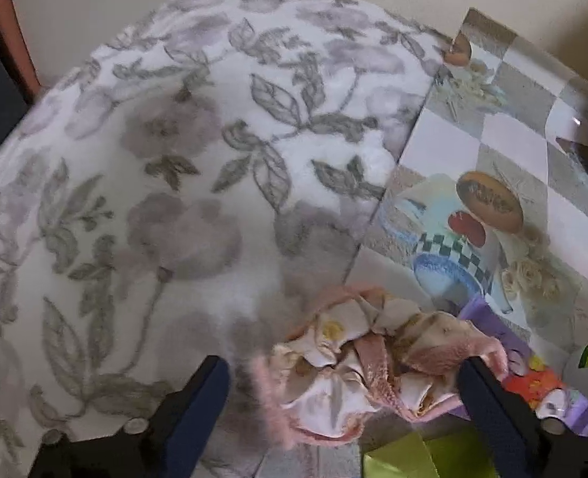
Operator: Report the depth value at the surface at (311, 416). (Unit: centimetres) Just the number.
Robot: 10.9
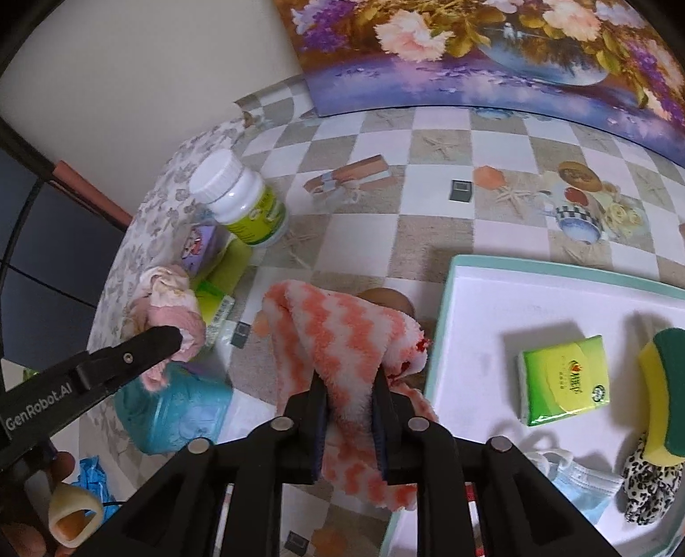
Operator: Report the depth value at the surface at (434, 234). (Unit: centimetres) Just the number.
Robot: 21.6
